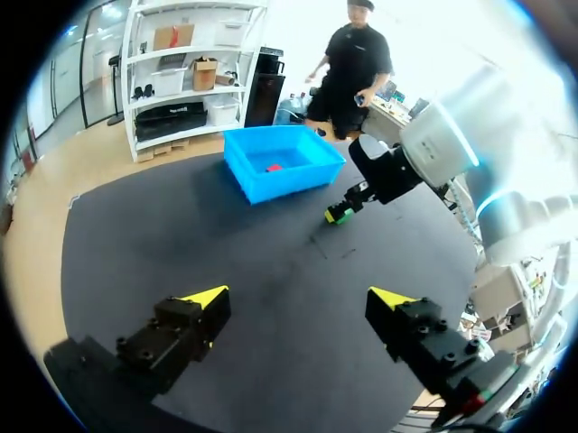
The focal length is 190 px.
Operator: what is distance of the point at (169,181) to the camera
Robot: I'd say 31.8 cm.
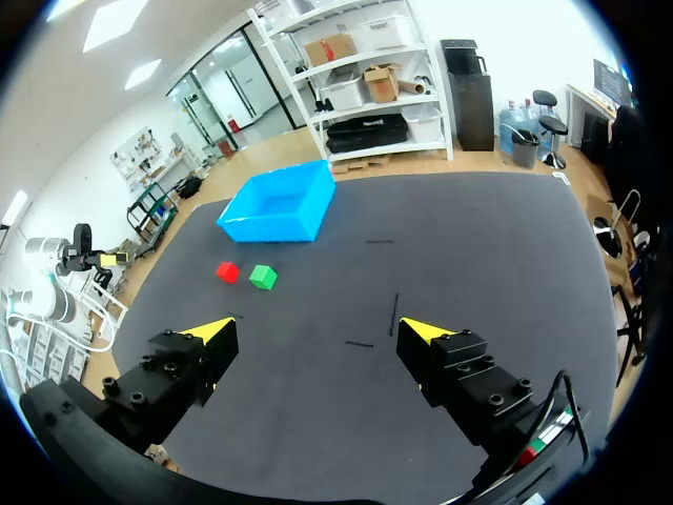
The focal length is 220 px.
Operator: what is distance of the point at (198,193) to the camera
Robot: I'd say 331.3 cm.
